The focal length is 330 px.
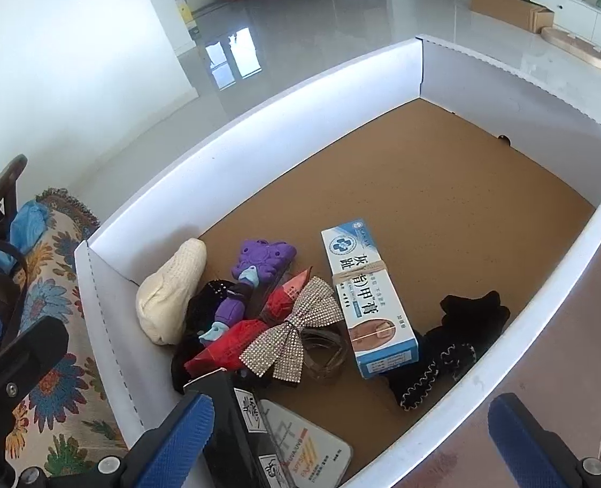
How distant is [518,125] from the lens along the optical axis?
296 millimetres

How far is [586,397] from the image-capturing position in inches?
6.58

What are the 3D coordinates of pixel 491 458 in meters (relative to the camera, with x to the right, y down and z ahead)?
(0.136, 0.152, 0.170)

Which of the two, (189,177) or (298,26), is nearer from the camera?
(189,177)

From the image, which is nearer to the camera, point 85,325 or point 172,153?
point 85,325

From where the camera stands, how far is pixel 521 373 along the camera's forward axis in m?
0.199

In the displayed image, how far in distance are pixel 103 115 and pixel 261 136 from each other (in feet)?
5.414

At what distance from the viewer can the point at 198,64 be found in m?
2.208

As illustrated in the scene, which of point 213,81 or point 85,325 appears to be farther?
point 213,81

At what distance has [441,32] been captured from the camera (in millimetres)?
1754

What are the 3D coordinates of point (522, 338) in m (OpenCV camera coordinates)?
(0.107, 0.043, 0.129)

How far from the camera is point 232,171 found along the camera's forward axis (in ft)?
1.077

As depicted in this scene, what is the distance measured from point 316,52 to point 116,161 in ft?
4.335

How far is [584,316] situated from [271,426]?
283 millimetres

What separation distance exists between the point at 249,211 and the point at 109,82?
1627mm

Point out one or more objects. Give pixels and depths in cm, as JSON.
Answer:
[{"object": "purple butterfly toy", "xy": [257, 264], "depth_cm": 28.6}, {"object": "black case", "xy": [247, 462], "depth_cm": 15.3}, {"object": "white card", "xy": [311, 457], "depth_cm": 19.6}, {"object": "blue-and-white medicine carton", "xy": [370, 302], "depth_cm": 21.5}, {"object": "white-walled box", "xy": [257, 115], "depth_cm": 30.4}, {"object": "box floor", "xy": [439, 173], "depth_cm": 32.0}]

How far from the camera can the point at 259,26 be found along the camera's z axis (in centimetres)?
250.6

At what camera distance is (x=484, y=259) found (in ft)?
0.833
